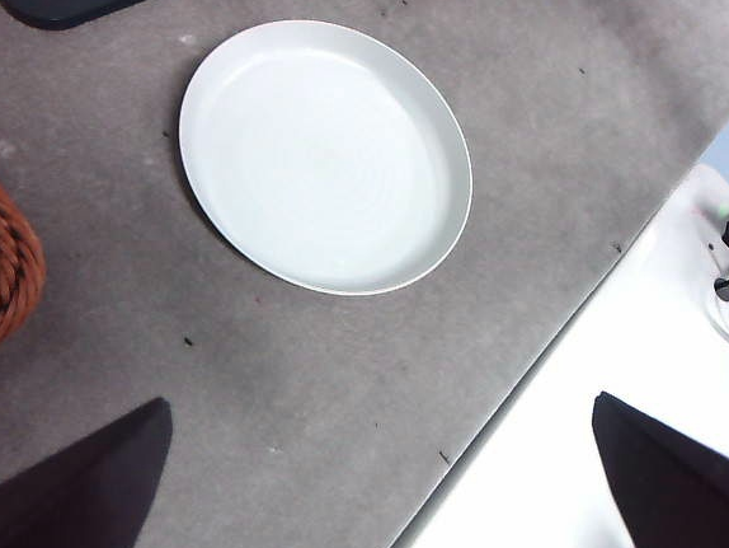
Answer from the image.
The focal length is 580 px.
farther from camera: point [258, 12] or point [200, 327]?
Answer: Point [258, 12].
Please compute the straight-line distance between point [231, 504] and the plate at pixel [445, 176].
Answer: ~0.242 meters.
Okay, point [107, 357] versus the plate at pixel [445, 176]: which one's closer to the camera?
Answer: Point [107, 357].
